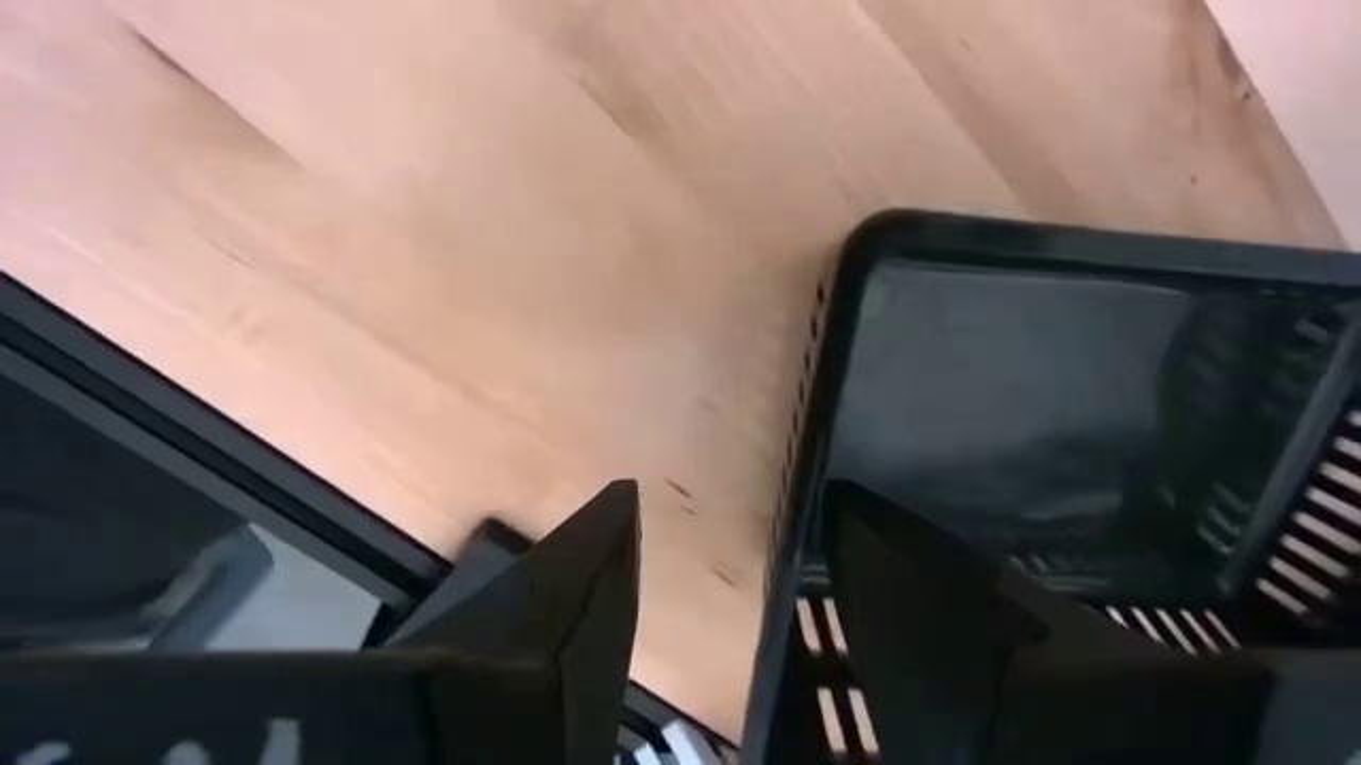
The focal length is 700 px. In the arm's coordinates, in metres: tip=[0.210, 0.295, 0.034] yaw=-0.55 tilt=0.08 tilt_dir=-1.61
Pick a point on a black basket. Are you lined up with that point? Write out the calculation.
Black basket: at (1085, 394)
Where the gripper would land: (715, 384)
Offset right in the image ≈ 0.083 m
Offset up in the image ≈ -0.004 m
Image right, in the arm's axes = (cos(yaw), sin(yaw)) = (cos(-0.55), sin(-0.55)) = (0.853, -0.523)
Image up, in the arm's axes = (-sin(yaw), cos(yaw)) = (0.523, 0.853)
Move = offset right × image right + offset up × image up = 0.083 × (0.853, -0.523) + (-0.004) × (0.523, 0.853) = (0.069, -0.047) m
New position = tip + move = (0.210, 0.295) + (0.069, -0.047) = (0.279, 0.248) m
Distance to move = √(0.069² + (-0.047)²) = 0.083 m
Lined up (within 0.02 m)? 0.083 ≥ 0.02, so no
